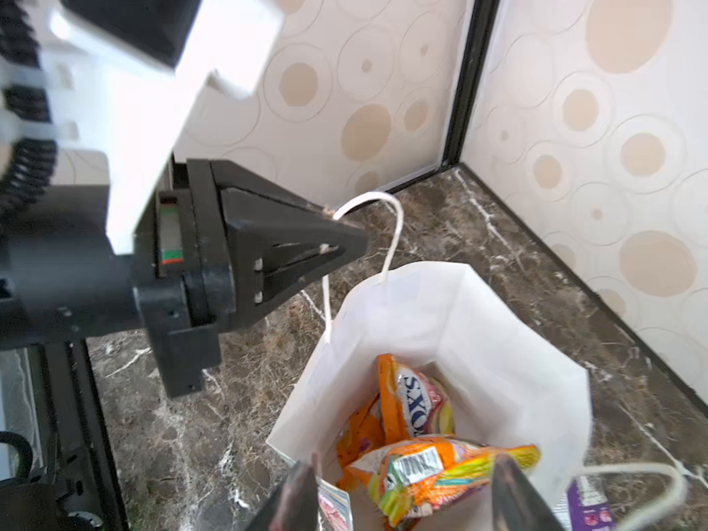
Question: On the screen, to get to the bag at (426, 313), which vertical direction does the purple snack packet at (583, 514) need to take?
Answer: up

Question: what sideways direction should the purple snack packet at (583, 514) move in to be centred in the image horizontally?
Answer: left

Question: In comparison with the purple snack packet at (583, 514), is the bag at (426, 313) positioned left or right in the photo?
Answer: left

